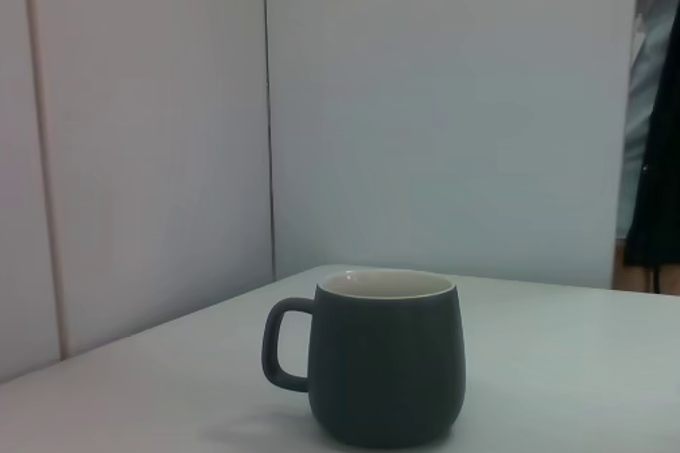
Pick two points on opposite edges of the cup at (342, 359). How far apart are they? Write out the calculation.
Physical size ~ 12.7 cm
Opposite edges: (261, 359), (465, 359)
Apparent size = 465 - 261 = 204 px
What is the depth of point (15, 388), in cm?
55.6
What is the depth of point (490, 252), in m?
0.86
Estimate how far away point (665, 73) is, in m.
1.05
